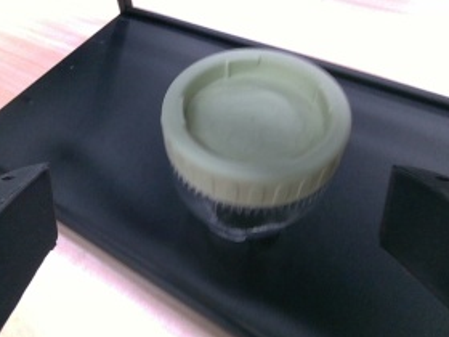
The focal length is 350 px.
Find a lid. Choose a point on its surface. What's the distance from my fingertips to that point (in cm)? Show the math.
Where the fingertips would meet: at (213, 174), depth ≈ 11.2 cm
Lid: at (255, 121), depth ≈ 15.4 cm
Ahead = object depth − fingertip depth = 15.4 − 11.2 = 4.2 cm
Right of the fingertips ≈ 2.2 cm
Down from the fingertips ≈ -2.1 cm
Total distance = √(ahead² + right² + down²) = √(4.2² + 2.2² + (-2.1)²) = 5.2 cm
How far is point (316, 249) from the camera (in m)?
0.183
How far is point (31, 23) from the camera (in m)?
0.357
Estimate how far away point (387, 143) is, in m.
0.220
